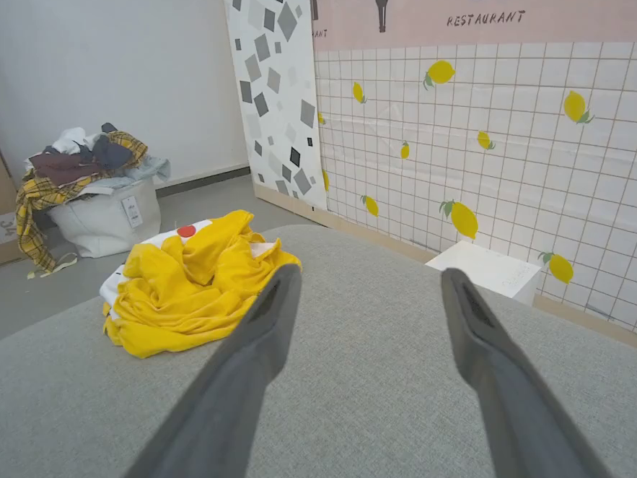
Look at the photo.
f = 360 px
d_depth(the surface at 592,102, the surface at 400,413)	36 centimeters
depth at the lemon-patterned tiled wall located at 581,165	66 centimeters
the surface at 161,217 camera distance	171 centimeters
farther of the surface at 524,23 and the surface at 120,437	the surface at 524,23
more distant of the surface at 503,102 / the surface at 23,48	the surface at 23,48
dist the lemon-patterned tiled wall located at 581,165 to the surface at 23,48	195 centimeters
